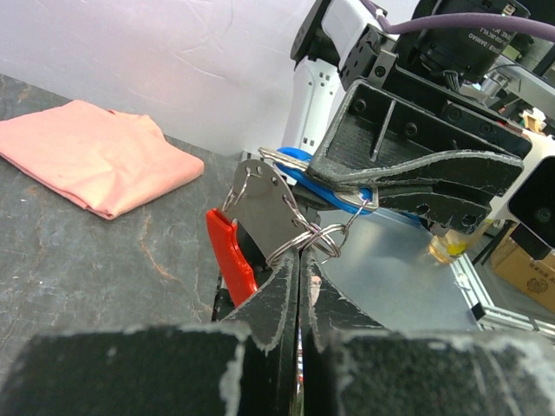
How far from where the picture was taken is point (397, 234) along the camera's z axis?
0.825m

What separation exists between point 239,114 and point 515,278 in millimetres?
2625

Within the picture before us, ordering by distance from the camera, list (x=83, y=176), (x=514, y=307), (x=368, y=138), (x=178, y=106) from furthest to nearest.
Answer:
(x=514, y=307) → (x=178, y=106) → (x=83, y=176) → (x=368, y=138)

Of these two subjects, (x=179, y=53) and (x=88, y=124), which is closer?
(x=88, y=124)

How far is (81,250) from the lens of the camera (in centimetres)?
47.7

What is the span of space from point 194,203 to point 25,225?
0.762 feet

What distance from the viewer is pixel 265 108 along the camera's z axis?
76.3 cm

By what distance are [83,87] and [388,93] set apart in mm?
708

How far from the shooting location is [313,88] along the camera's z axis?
1.706 feet

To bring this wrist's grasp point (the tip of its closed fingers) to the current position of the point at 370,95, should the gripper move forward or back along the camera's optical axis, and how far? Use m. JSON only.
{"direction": "forward", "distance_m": 0.045}

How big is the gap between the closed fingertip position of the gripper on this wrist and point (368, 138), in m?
0.073

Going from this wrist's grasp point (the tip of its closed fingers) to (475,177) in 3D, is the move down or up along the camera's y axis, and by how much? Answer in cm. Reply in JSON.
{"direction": "up", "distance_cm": 3.5}

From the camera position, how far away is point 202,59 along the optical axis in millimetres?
703

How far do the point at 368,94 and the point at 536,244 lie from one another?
13.4 centimetres

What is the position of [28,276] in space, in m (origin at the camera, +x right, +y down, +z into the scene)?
(-0.272, 0.076, 0.428)

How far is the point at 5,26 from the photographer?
2.207ft

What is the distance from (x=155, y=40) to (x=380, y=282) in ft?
1.951

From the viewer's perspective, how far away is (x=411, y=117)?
192mm

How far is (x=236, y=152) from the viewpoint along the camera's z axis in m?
0.825

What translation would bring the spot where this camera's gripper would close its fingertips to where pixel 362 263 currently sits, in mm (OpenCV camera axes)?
(149, 84, 541)

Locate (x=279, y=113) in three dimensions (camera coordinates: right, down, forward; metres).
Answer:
(0.006, -0.194, 0.768)

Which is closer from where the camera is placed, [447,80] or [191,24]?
[447,80]

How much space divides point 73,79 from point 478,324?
2.954ft

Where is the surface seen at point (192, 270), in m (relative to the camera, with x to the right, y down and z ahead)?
(-0.116, 0.086, 0.524)

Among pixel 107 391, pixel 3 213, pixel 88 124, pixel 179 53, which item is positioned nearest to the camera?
pixel 107 391

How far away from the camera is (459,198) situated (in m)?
0.195

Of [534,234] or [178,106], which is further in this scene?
[178,106]
